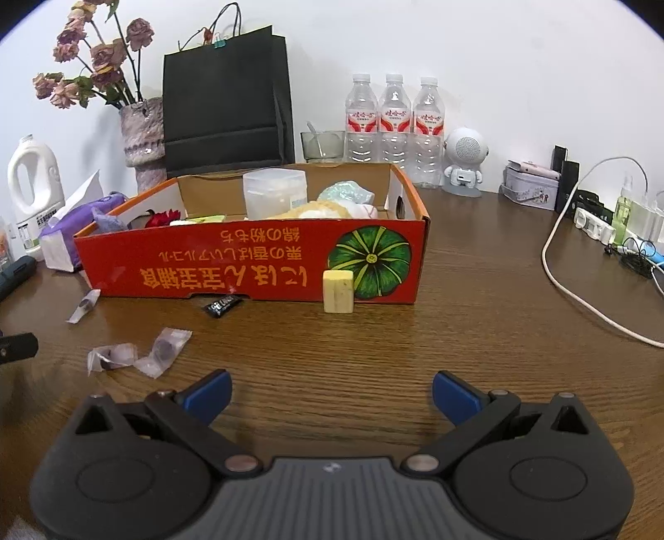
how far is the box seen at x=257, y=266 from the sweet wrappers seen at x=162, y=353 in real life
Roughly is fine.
Around 4 in, point to point.
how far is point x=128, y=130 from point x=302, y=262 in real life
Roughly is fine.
Around 24 in, point to point.
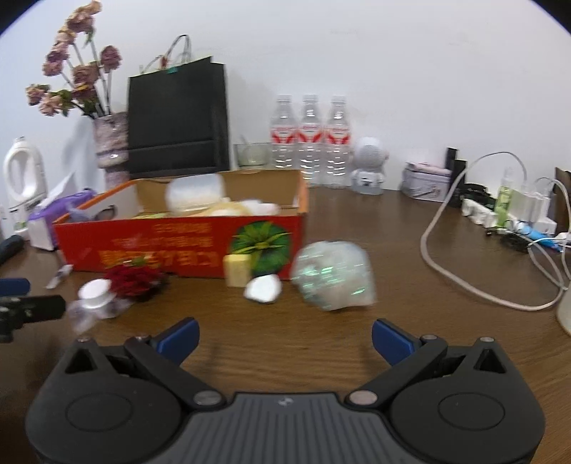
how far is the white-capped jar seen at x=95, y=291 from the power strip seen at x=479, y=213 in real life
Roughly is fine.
Around 25 in, point to point.
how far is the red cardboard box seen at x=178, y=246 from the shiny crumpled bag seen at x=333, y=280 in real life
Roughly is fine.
Around 6 in, point to point.
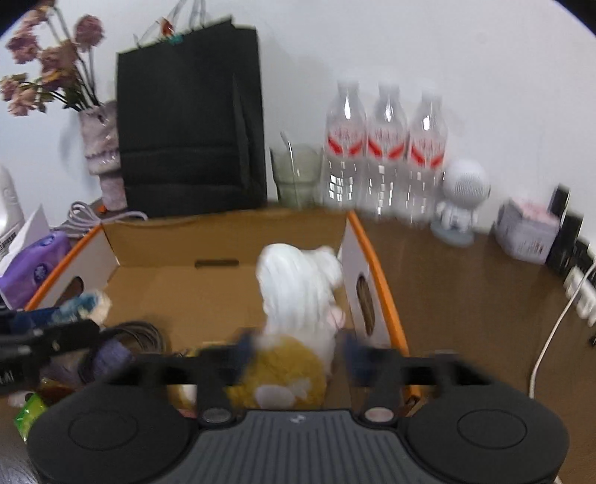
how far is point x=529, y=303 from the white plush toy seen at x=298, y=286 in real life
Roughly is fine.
Around 14 in, point to point.
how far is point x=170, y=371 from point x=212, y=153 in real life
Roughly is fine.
Around 15 in, point to point.
